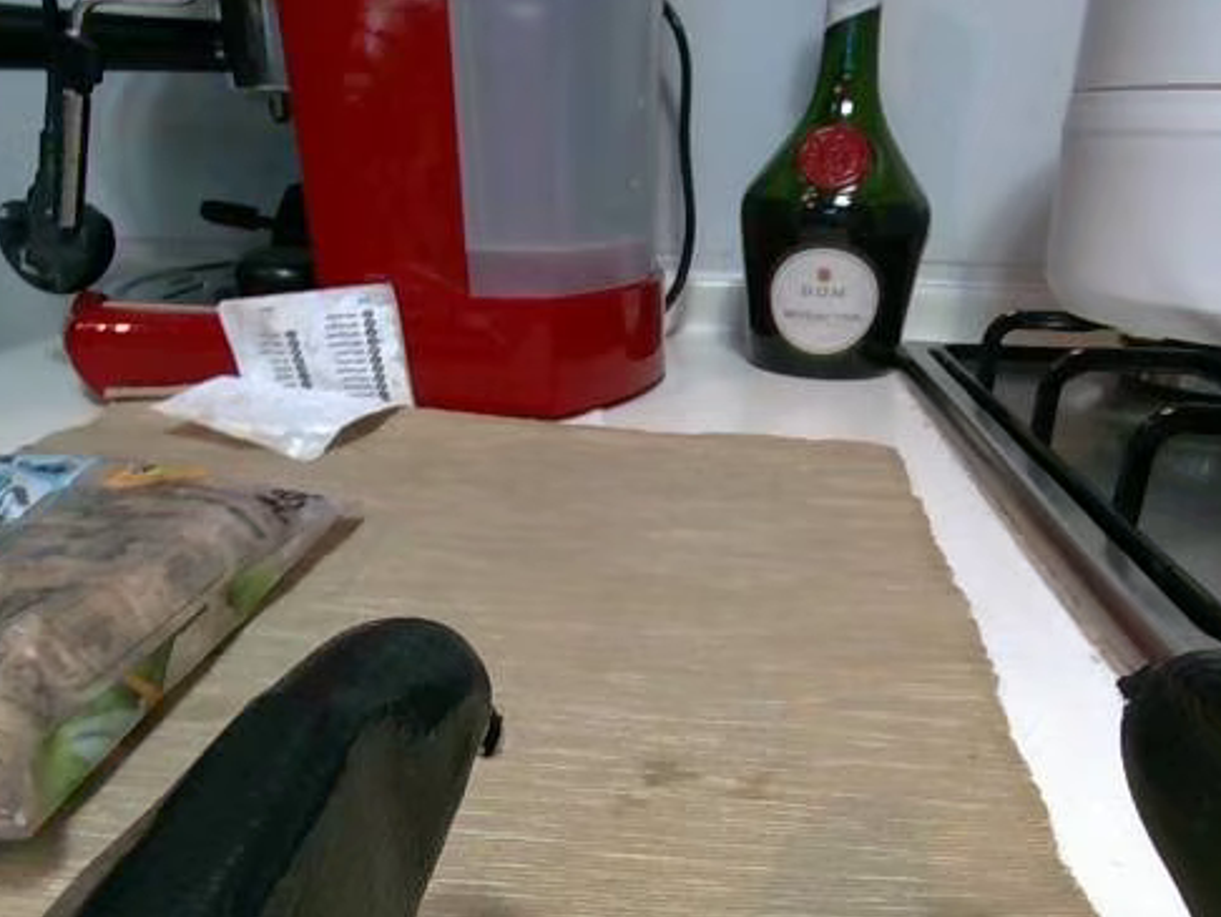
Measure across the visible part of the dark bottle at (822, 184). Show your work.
Real size ≈ 8.1 cm
Edge pixels: (752, 184), (915, 184)
Size in pixels = 915 - 752 = 163 px
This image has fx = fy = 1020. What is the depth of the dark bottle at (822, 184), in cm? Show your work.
Distance = focal length · real size / size in pixels = 1020 · 8.1 / 163 = 50.7 cm
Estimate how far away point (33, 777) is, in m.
0.162
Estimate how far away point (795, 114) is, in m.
0.565
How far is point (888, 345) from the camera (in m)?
0.527
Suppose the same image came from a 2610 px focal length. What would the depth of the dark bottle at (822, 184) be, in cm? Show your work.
Distance = focal length · real size / size in pixels = 2610 · 8.1 / 163 = 129.7 cm
